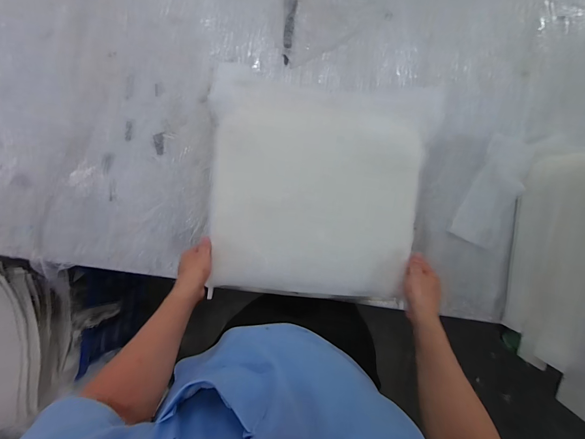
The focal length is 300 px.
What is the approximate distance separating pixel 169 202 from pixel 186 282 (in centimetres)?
27.5

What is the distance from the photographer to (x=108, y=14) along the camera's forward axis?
70.2 centimetres

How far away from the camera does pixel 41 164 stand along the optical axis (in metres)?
0.734

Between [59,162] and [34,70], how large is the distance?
0.219m

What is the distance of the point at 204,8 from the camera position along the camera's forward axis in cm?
70.1

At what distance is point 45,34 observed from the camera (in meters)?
0.698

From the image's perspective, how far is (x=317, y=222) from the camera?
698 mm

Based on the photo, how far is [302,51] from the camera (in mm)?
700

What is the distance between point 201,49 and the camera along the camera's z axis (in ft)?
2.322

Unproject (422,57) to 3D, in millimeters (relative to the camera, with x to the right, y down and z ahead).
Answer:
(307, -384, 700)

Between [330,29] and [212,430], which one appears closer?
[212,430]

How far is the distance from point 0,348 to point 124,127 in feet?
2.356

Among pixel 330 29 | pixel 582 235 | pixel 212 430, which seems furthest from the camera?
pixel 330 29

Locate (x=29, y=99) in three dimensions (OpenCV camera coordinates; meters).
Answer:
(-0.629, -0.287, 0.709)

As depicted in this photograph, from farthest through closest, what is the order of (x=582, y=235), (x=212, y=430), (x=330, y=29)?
(x=330, y=29) > (x=582, y=235) > (x=212, y=430)

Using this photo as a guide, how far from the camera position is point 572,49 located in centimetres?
69.9

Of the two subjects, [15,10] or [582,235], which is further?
[15,10]

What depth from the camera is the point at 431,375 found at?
496mm

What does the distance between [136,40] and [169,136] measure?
0.239 meters

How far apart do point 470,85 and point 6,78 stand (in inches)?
43.87

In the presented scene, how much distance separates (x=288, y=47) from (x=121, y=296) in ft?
3.624

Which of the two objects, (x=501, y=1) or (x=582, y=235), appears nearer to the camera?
(x=582, y=235)

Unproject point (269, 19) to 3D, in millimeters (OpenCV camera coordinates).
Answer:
(-54, -471, 699)
